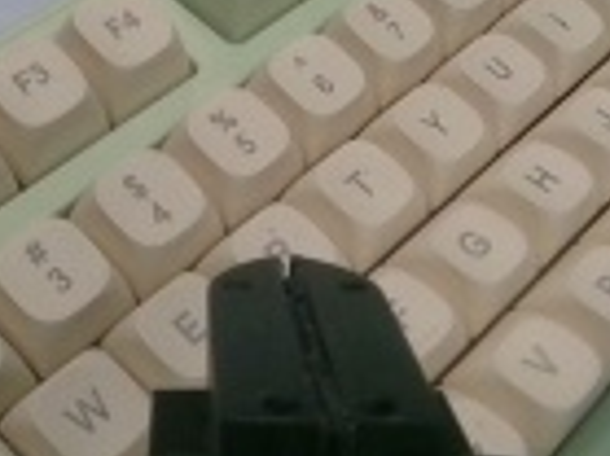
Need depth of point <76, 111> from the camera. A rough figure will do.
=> 146 millimeters
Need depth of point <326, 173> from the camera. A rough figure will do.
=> 152 millimeters
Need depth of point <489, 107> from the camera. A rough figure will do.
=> 170 millimeters
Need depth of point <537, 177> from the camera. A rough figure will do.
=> 161 millimeters
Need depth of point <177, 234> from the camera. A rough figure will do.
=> 139 millimeters
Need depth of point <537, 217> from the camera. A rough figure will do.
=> 157 millimeters
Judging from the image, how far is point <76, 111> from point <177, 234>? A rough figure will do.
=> 26 millimeters
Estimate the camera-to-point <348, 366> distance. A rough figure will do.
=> 80 millimeters
